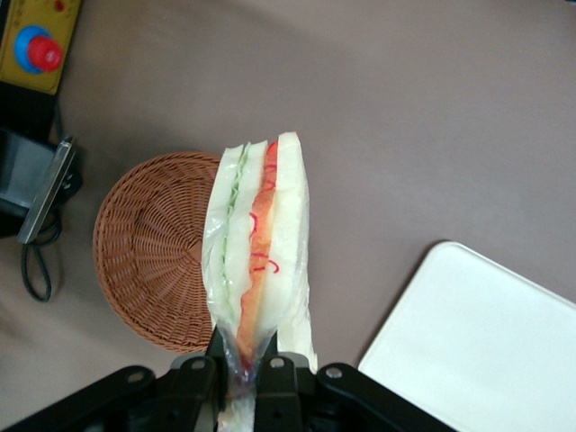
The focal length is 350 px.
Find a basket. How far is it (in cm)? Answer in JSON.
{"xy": [152, 253], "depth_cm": 53.8}
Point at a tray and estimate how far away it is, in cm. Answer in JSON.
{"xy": [476, 337], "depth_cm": 51.9}
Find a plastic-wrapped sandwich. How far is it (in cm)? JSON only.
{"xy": [260, 247], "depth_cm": 14.7}
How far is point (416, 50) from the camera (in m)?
0.470
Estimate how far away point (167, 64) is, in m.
0.506
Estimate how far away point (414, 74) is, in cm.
47.5
